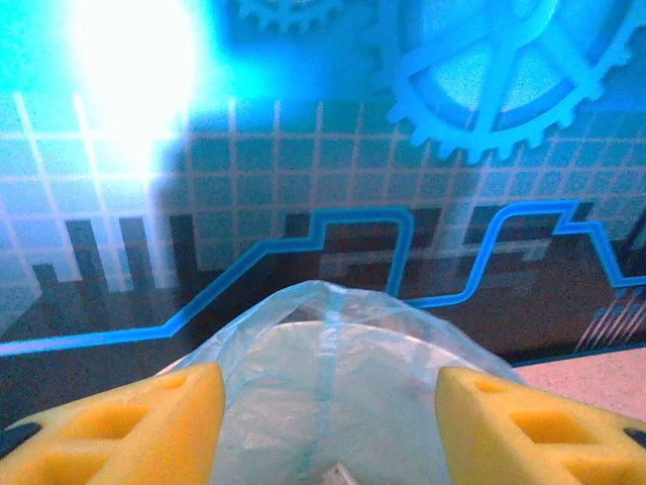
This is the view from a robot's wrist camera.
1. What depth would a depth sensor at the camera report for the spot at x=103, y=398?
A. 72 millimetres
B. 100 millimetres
A.
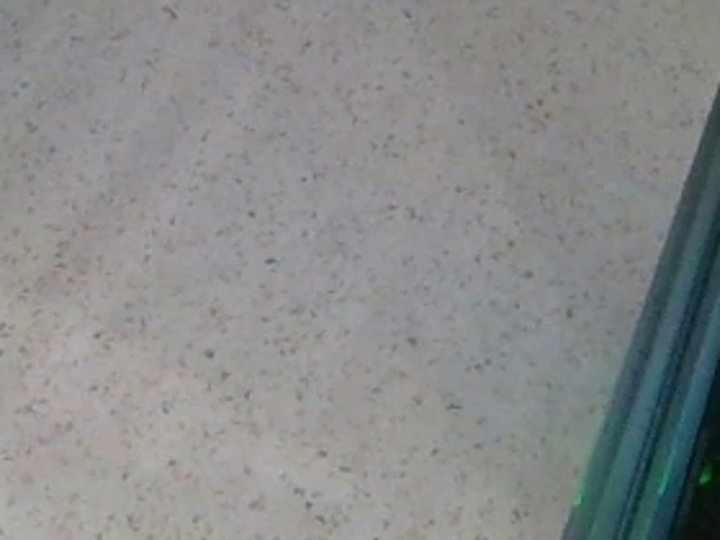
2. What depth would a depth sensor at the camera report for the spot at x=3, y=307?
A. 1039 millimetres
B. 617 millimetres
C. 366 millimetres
C.
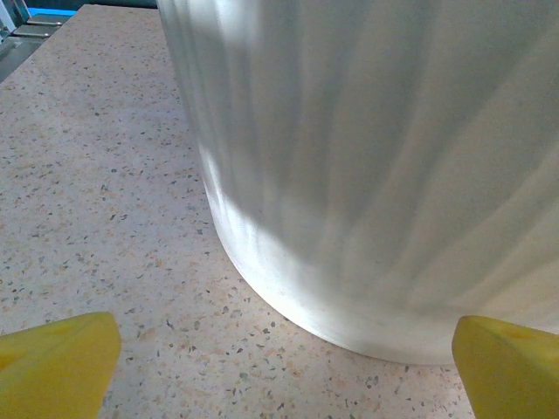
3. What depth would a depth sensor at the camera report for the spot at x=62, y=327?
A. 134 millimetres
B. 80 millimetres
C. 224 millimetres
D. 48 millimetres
B.
